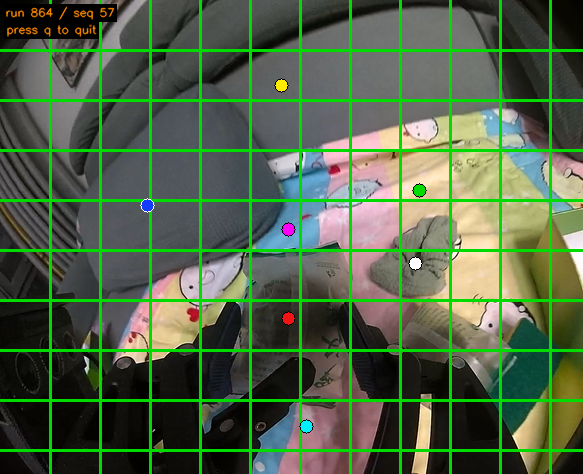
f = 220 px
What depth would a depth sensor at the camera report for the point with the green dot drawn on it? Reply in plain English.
About 0.290 m.

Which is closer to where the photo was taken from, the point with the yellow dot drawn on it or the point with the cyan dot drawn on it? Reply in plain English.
The point with the cyan dot drawn on it, by the look of it.

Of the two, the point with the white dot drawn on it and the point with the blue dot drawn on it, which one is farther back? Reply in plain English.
The point with the blue dot drawn on it is farther.

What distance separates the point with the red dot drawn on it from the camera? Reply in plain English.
Estimated at 0.116 m.

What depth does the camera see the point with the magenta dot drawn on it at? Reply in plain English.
Roughly 0.383 m from the viewpoint.

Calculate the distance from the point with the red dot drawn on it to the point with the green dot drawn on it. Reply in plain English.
About 0.291 m apart.

